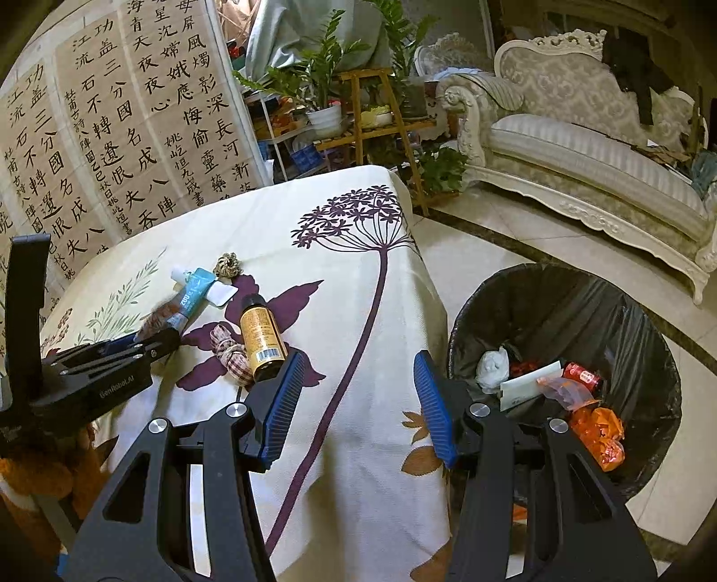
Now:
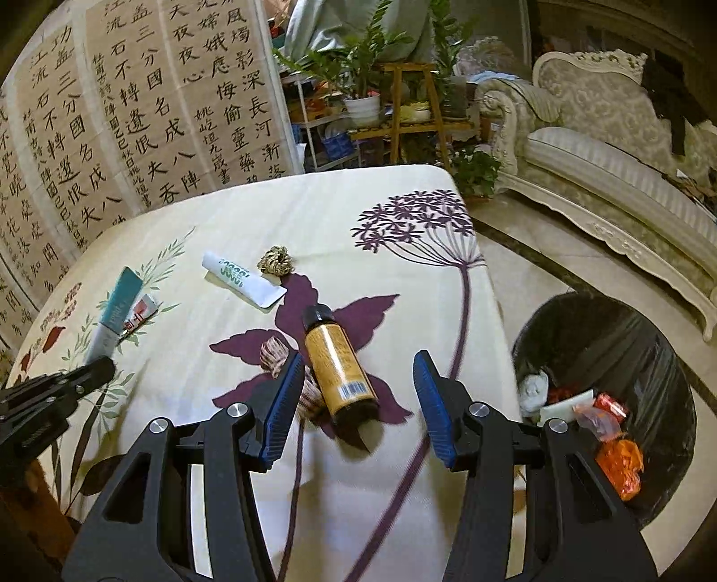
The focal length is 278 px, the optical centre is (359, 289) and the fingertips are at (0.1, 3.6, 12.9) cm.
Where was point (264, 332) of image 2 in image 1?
[215, 324]
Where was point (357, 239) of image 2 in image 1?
[294, 239]
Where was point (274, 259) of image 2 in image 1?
[224, 264]
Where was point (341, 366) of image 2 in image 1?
[262, 338]
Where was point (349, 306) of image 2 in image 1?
[281, 295]
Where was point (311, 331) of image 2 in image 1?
[243, 314]
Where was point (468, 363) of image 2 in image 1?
[377, 332]
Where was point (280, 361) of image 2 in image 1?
[222, 342]
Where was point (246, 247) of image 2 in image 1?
[207, 258]
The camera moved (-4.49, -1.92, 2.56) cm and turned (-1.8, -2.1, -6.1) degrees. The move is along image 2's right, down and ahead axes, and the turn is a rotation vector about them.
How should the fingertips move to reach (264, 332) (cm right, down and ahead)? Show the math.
Same point in image 1: (215, 324)
Lens distortion: too large to triangulate
Estimated depth ≈ 17.8 cm
Right of the camera ≈ -6.5 cm
Down from the camera ≈ 2.9 cm
From the fingertips = (right, down, depth) − fingertips = (-6.5, 2.9, 17.8) − (0.1, 3.6, 12.9) = (-6.6, -0.7, 4.9) cm
If I closed now, would that point be between the fingertips? no
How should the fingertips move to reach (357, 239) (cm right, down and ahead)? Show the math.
Same point in image 1: (294, 239)
Lens distortion: small
Without the rotation = (294, 239) rotated by (1.8, 2.1, 6.1) degrees = (310, 224)
Disparity in x = 310 − 357 = -47 px
Pixels from centre = 310 − 359 = -49 px
Depth = (focal length × move right − pixels from centre × move ahead) ÷ disparity = (278 × (-4.49) − (-49) × 2.56) ÷ (-47) = (-1248.22 − (-125.44)) ÷ (-47) = -1122.78 ÷ (-47) = 23.9 cm
Right of the camera = (x − centre x) × depth ÷ focal length = (357 − 359) × 23.9 ÷ 278 = -0.2 cm
Down from the camera = (y − centre y) × depth ÷ focal length = (239 − 289) × 23.9 ÷ 278 = -4.3 cm
From the fingertips = (right, down, depth) − fingertips = (-0.2, -4.3, 23.9) − (0.1, 3.6, 12.9) = (-0.3, -7.9, 11.0) cm
If I closed now, would that point be between the fingertips? no
